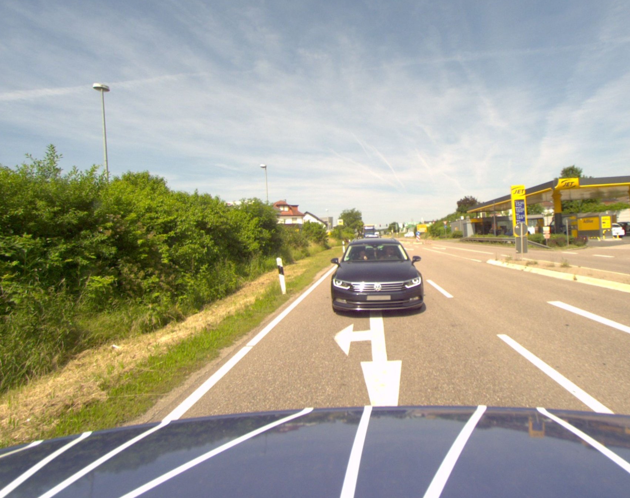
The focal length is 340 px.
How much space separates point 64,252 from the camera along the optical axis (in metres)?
8.05

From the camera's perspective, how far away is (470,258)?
767 inches

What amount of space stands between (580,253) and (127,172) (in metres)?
23.8

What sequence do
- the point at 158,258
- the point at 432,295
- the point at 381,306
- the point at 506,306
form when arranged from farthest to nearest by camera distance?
the point at 158,258
the point at 432,295
the point at 506,306
the point at 381,306

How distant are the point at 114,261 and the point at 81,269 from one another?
117cm

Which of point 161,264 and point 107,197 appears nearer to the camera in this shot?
point 107,197

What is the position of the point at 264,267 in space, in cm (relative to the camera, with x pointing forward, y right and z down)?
(1728, -224, 88)

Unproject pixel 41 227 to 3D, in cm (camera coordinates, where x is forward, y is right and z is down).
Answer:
(770, -529, -45)

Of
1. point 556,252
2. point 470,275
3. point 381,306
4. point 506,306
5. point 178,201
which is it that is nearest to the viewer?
point 381,306

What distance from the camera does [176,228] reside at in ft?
36.0

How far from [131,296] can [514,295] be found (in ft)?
30.7

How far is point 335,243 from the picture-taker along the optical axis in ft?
162

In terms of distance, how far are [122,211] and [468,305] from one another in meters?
9.07

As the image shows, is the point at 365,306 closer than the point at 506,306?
Yes

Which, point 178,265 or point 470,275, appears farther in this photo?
point 470,275

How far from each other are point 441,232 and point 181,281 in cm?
6752

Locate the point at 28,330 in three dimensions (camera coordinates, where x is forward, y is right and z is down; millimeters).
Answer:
(5953, -4226, 1210)

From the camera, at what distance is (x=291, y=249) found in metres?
23.8

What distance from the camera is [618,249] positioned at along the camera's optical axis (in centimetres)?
1953

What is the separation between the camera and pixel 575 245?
76.0 feet

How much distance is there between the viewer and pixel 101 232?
858 cm

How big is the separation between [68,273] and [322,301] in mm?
5809

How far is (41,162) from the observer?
7.89 meters
